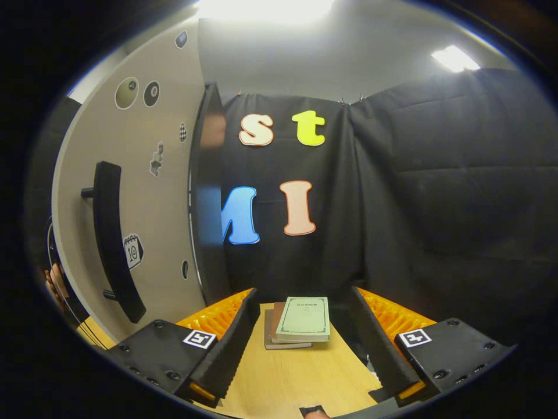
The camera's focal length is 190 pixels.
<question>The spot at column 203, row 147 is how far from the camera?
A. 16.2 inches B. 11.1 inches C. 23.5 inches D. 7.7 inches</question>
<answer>A. 16.2 inches</answer>
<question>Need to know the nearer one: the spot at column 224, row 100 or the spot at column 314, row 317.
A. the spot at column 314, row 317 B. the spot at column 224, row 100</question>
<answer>A. the spot at column 314, row 317</answer>
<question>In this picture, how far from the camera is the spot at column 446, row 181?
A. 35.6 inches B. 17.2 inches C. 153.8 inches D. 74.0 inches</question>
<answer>B. 17.2 inches</answer>
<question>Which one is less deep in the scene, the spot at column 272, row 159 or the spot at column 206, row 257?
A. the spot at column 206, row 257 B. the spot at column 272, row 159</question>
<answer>A. the spot at column 206, row 257</answer>
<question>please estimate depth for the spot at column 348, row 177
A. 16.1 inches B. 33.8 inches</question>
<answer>B. 33.8 inches</answer>
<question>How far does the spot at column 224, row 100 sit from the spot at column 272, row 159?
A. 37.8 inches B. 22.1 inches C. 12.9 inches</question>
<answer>B. 22.1 inches</answer>
